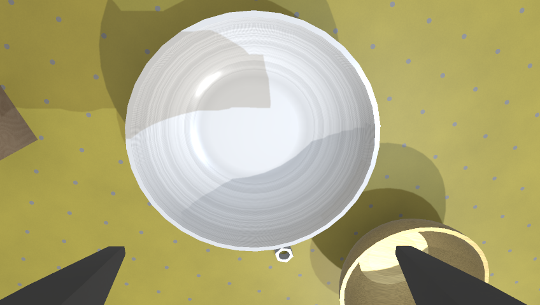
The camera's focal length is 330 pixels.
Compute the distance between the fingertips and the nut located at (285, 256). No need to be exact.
about 155 mm
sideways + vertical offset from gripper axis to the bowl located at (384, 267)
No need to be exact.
right 101 mm, then down 109 mm
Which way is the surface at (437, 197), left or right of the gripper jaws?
right
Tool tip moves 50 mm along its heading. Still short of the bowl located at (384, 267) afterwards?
yes
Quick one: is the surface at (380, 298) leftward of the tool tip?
no
